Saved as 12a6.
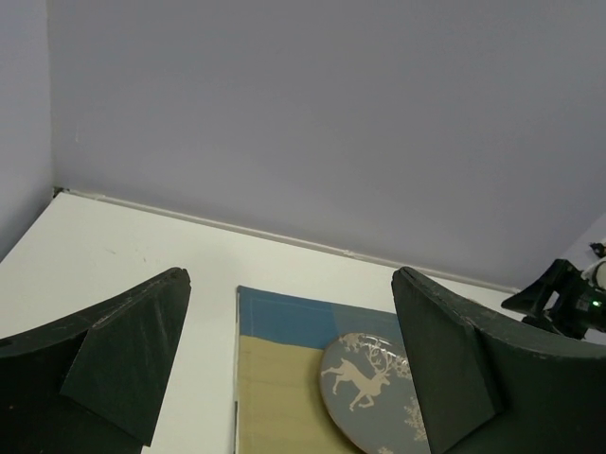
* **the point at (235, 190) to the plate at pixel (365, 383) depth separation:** 18.4 cm
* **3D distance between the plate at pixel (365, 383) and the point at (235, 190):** 43.6 cm
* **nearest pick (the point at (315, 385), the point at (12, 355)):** the point at (12, 355)
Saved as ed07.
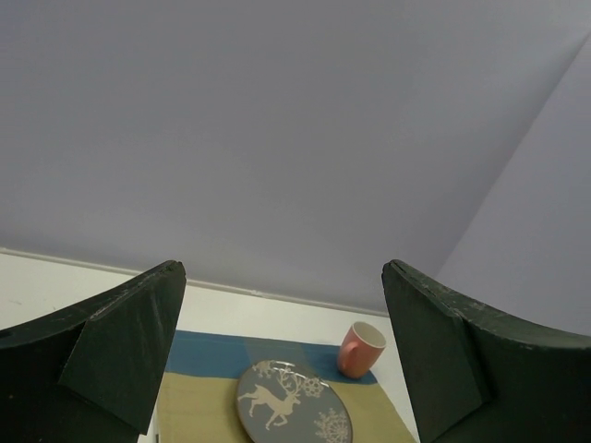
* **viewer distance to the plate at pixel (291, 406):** 61.9 cm
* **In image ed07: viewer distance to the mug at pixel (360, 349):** 72.7 cm
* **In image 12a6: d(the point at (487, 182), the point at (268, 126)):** 48.3 cm
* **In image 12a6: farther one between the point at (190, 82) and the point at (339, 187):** the point at (339, 187)
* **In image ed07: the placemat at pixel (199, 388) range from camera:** 57.9 cm
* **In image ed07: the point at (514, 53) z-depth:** 84.8 cm
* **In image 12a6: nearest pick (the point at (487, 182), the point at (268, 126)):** the point at (268, 126)
